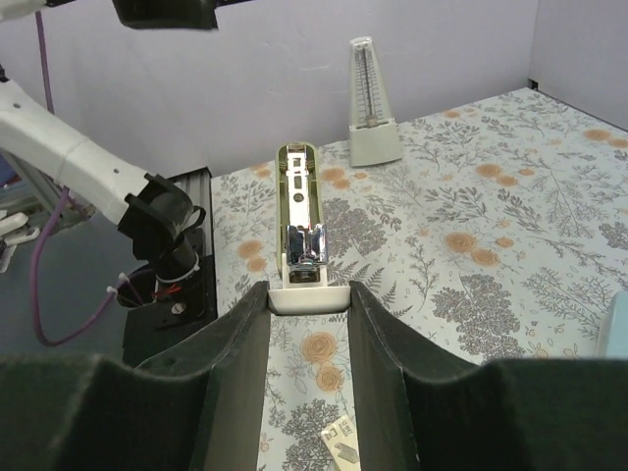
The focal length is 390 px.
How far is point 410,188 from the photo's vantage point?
627mm

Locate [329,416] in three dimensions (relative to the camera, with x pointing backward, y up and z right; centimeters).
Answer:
(-37.4, -17.2, 1.4)

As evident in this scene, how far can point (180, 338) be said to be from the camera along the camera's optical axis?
487 millimetres

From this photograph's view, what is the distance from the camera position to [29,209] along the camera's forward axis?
0.803 m

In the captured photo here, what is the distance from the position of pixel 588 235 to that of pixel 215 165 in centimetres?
66.3

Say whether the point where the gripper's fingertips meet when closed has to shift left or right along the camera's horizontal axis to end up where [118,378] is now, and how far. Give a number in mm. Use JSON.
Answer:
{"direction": "left", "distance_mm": 19}

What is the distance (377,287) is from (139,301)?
0.338 m

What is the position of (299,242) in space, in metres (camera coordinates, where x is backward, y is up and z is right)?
(-0.139, -0.001, -0.005)

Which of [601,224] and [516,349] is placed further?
[601,224]

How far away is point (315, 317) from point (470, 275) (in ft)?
0.644

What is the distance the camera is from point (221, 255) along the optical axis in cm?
59.4

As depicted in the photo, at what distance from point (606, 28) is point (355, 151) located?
1.541ft

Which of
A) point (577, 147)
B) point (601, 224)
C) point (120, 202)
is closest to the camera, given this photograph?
point (120, 202)

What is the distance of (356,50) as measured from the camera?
0.613 m

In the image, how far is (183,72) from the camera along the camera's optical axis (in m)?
0.691

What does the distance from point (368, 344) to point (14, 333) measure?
653 millimetres

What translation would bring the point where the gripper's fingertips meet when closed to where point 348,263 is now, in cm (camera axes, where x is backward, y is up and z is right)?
(-37.7, -1.3, 4.8)

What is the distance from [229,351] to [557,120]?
0.813 metres

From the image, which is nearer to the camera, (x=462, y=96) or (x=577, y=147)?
(x=577, y=147)

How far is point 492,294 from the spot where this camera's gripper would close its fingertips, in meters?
0.362

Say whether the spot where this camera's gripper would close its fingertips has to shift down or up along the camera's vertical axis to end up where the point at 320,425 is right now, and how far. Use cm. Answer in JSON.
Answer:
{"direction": "down", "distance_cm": 15.9}

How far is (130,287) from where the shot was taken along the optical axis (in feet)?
1.893

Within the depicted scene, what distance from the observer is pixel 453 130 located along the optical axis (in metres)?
0.743

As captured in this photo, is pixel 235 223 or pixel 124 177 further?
pixel 235 223

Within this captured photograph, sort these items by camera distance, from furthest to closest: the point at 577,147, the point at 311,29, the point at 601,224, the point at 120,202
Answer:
the point at 311,29
the point at 577,147
the point at 601,224
the point at 120,202

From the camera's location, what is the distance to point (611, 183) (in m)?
0.545

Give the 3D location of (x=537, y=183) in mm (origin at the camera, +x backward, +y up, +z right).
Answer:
(-577, 86, 336)
